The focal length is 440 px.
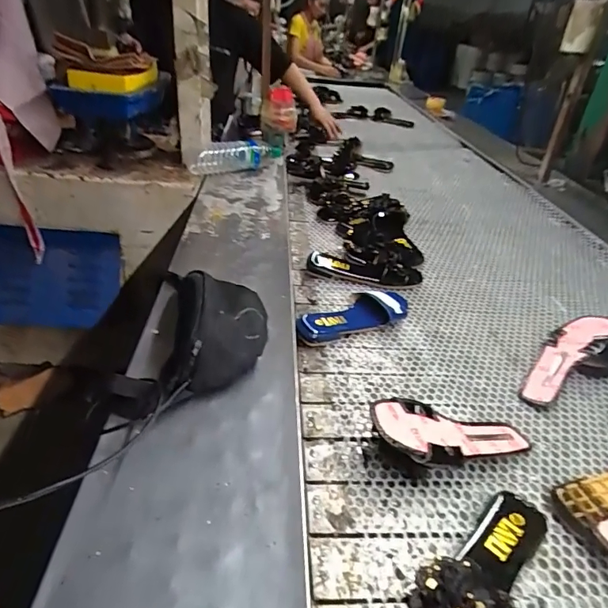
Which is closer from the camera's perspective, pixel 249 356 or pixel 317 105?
pixel 249 356

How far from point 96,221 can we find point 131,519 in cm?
110.7

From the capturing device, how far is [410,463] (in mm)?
572

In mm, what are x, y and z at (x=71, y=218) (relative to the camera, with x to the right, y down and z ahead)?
(-705, -258, 1345)

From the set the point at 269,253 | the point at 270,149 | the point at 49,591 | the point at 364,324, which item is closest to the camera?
the point at 49,591

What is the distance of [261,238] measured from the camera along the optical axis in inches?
40.91

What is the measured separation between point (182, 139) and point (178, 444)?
47.45 inches

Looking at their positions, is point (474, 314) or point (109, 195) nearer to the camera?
point (474, 314)

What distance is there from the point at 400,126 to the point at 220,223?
193.3 cm

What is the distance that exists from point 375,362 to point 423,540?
30.3cm

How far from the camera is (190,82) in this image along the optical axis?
1405 millimetres

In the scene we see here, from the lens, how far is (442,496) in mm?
544

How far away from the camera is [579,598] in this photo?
0.463 m

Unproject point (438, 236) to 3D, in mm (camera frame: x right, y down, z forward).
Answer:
(368, -184, 1207)

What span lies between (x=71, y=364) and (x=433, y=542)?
1530 mm

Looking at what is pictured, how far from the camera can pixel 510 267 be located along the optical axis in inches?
42.07

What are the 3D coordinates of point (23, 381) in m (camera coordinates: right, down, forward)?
(-1.049, 0.291, 1.657)

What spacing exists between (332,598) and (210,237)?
0.810 metres

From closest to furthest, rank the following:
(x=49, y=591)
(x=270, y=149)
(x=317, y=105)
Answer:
(x=49, y=591) < (x=270, y=149) < (x=317, y=105)

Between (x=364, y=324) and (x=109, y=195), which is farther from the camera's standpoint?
(x=109, y=195)

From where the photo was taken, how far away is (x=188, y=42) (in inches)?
52.82

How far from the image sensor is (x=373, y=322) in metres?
0.820

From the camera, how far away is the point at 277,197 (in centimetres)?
130.5
